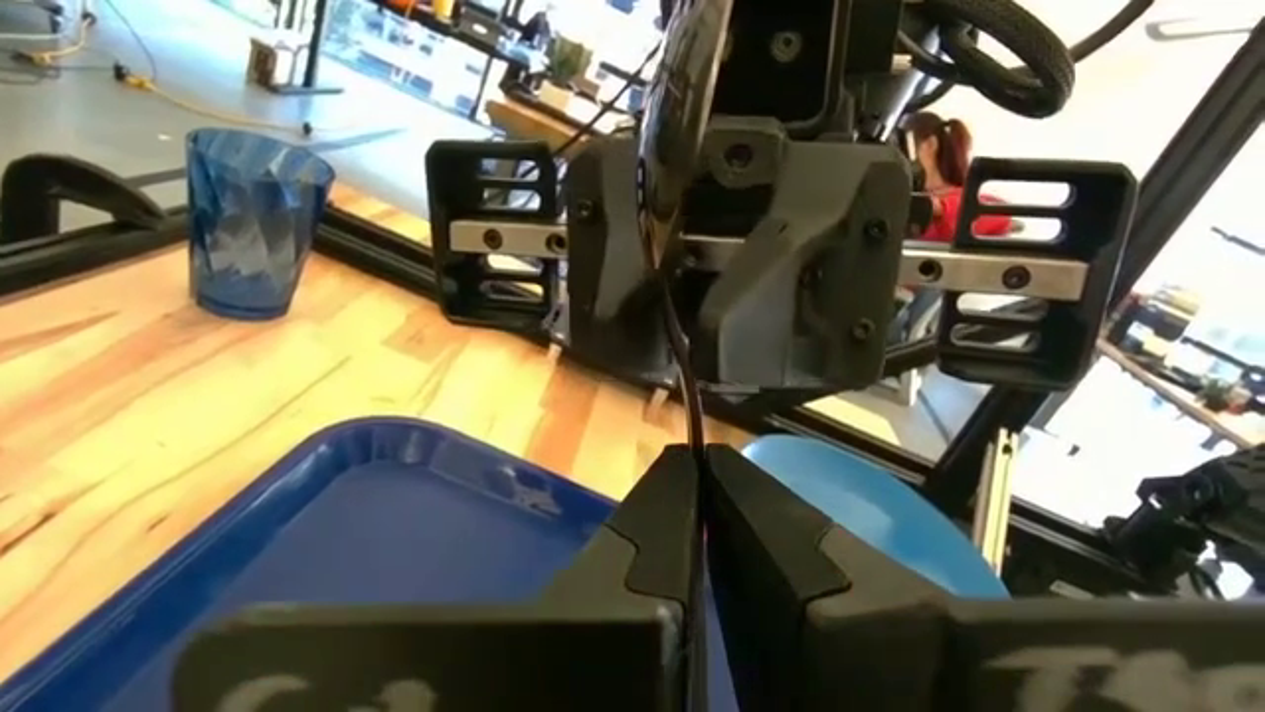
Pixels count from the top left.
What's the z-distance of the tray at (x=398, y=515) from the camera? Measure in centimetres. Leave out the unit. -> 35.8
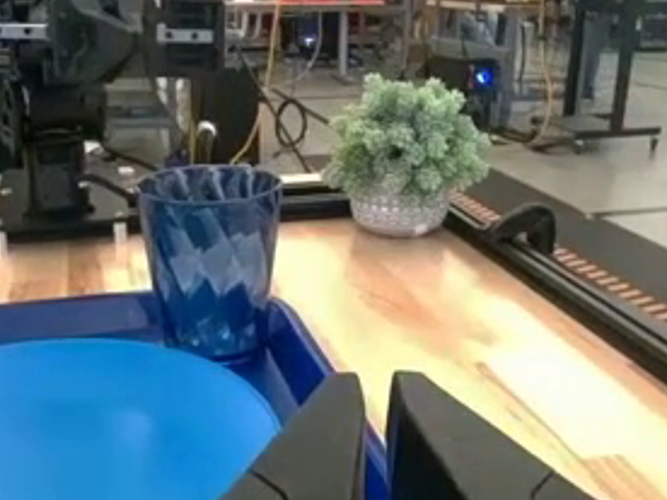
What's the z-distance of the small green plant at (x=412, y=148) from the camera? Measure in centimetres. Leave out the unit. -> 66.2
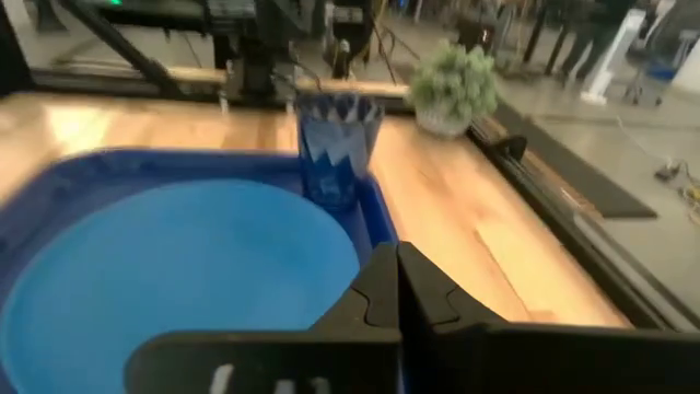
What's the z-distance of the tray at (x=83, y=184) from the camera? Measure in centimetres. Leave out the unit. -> 38.0
